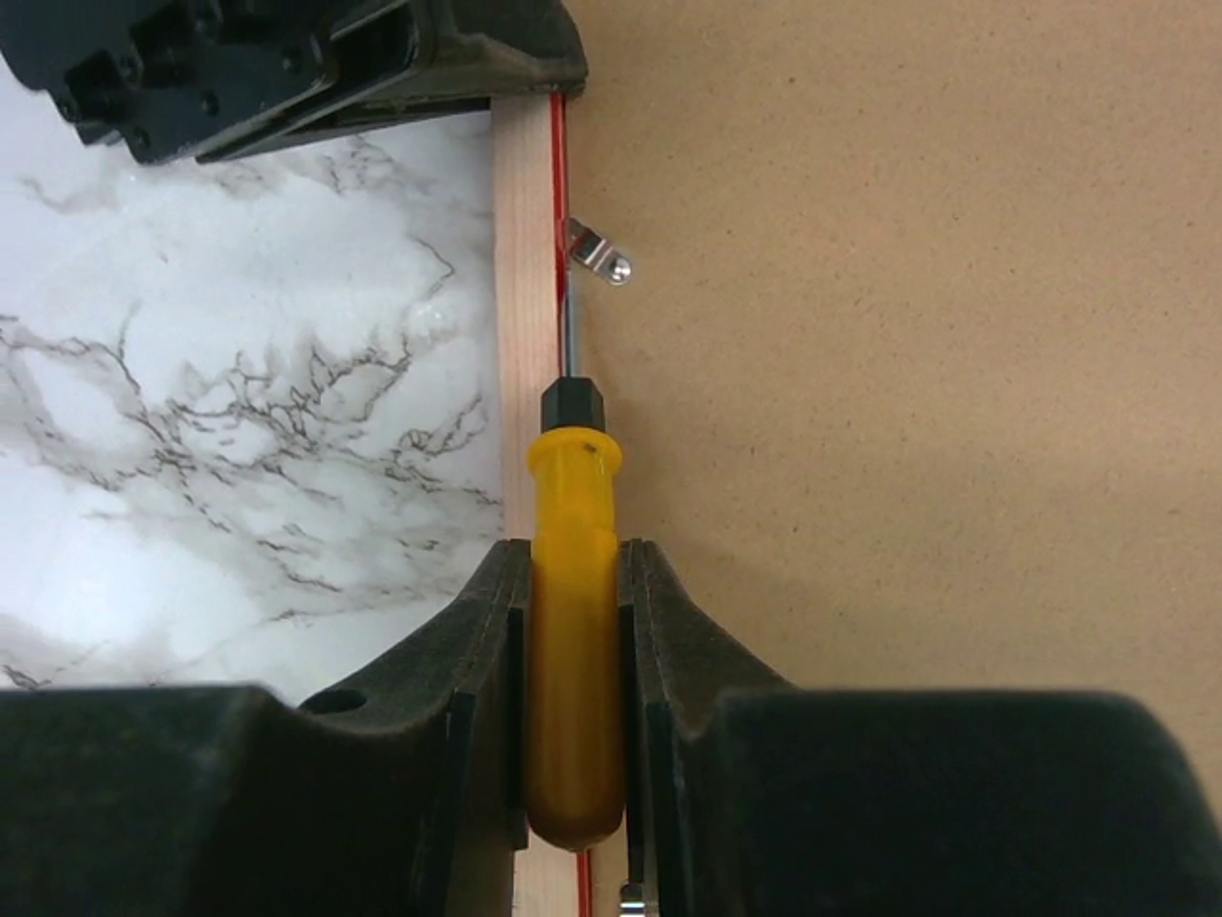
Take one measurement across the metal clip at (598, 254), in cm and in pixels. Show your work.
Actual size ≈ 2.0 cm
Opposite edges: (568, 234), (630, 276)
Size in pixels = sqrt((630 - 568)^2 + (276 - 234)^2) = 75 px
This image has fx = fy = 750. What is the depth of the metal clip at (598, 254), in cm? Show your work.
Distance from the camera = focal length * actual size / size in pixels = 750 * 2.0 / 75 = 20.0 cm
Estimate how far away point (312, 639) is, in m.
0.217
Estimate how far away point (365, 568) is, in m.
0.212
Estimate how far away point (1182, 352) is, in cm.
16.3
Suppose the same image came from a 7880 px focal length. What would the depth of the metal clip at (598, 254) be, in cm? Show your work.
Distance from the camera = focal length * actual size / size in pixels = 7880 * 2.0 / 75 = 210.1 cm
